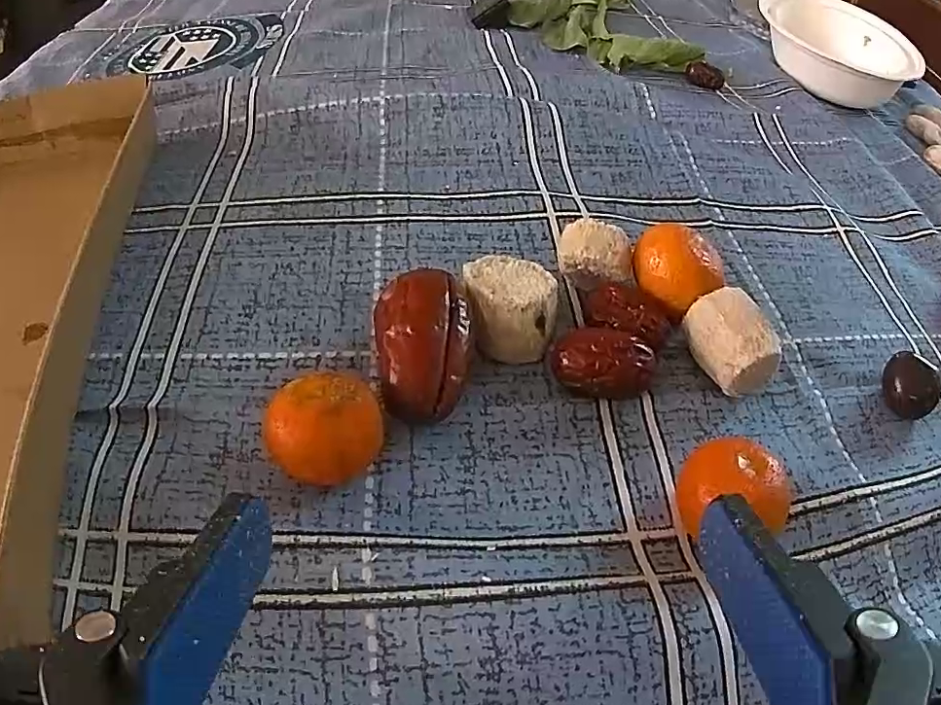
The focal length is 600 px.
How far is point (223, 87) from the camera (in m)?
0.281
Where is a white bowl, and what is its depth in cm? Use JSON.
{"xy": [831, 67], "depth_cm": 35.9}
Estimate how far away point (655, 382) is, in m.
0.193
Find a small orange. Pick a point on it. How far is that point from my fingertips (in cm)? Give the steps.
Where the fingertips would meet: pixel (485, 490), depth: about 13.1 cm
Small orange: pixel (323, 427), depth: about 14.4 cm
Ahead = object depth - fingertip depth = 14.4 - 13.1 = 1.3 cm
Right of the fingertips: about -4.0 cm
Down from the fingertips: about -1.2 cm
Total distance = sqrt(ahead^2 + right^2 + down^2) = sqrt(1.3^2 + (-4.0)^2 + (-1.2)^2) = 4.4 cm
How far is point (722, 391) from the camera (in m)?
0.193
